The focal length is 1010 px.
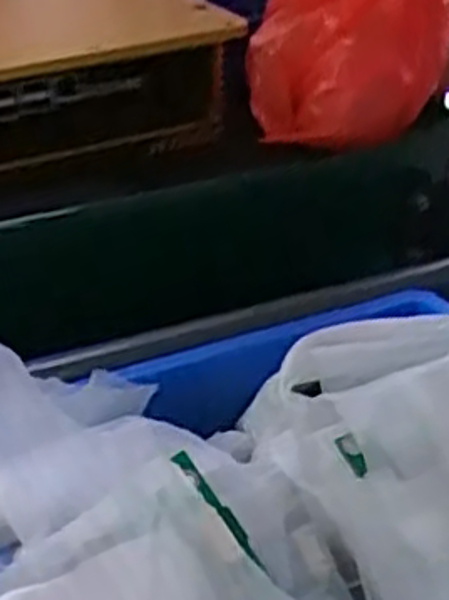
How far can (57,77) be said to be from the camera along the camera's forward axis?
494 mm

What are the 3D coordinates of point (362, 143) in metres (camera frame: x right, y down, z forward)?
(0.073, -0.082, 0.554)

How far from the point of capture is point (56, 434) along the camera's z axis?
362mm

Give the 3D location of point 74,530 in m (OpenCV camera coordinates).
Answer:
(-0.049, 0.074, 0.320)

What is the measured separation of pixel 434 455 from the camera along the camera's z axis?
34.9 cm

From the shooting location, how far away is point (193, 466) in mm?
335

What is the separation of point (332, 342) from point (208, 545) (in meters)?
0.120

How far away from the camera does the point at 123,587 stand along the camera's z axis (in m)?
0.306

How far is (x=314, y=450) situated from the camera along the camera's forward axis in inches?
14.56

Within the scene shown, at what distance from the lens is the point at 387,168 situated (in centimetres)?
57.5

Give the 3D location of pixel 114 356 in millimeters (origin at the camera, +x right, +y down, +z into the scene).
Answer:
(-50, 26, 457)

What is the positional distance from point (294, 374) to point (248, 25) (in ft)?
0.738

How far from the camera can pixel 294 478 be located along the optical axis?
36.0 centimetres

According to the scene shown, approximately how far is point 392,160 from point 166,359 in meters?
0.193

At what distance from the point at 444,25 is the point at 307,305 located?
0.550 feet

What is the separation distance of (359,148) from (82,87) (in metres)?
0.149

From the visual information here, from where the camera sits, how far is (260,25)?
0.557 m
